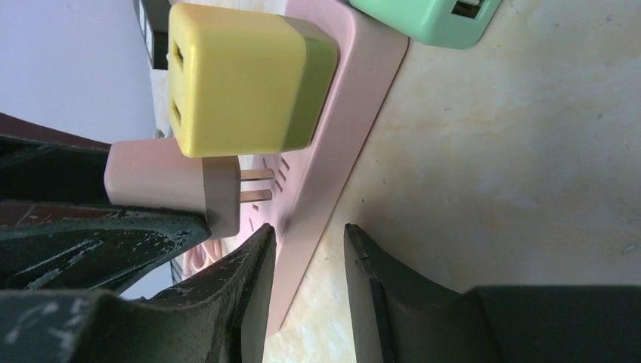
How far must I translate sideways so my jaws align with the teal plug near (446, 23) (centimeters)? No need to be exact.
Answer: Probably 3 centimeters to the right.
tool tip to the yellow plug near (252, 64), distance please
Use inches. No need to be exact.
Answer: Approximately 3 inches.
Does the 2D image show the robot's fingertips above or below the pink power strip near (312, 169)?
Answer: In the 2D image, the robot's fingertips are below the pink power strip near (312, 169).
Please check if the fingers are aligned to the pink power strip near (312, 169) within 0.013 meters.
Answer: no
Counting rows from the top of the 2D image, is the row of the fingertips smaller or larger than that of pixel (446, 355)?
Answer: The row number is smaller for the fingertips.
